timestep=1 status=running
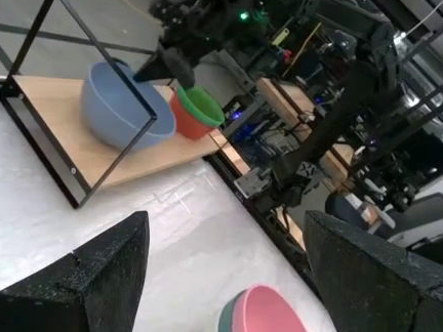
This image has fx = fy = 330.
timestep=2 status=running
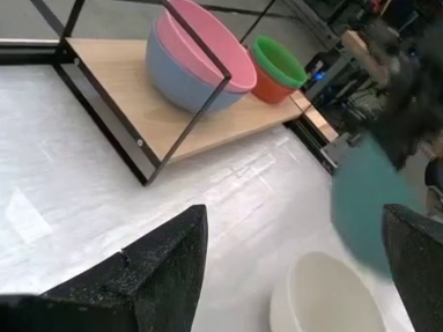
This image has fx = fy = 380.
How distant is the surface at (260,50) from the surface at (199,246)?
Somewhere around 61.4 cm.
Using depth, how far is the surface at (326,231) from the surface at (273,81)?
Straight line: 27.4 cm.
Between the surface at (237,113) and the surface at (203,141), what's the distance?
About 12.0 cm, straight-line.
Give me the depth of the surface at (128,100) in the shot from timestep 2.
It's about 46.0 cm away.
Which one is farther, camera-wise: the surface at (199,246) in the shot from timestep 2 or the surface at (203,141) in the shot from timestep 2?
The surface at (203,141) in the shot from timestep 2 is the farther one.
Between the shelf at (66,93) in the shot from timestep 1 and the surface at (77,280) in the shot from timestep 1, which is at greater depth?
I'd go with the shelf at (66,93) in the shot from timestep 1.
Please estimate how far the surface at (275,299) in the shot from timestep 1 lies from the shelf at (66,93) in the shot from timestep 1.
Roughly 42.3 cm.
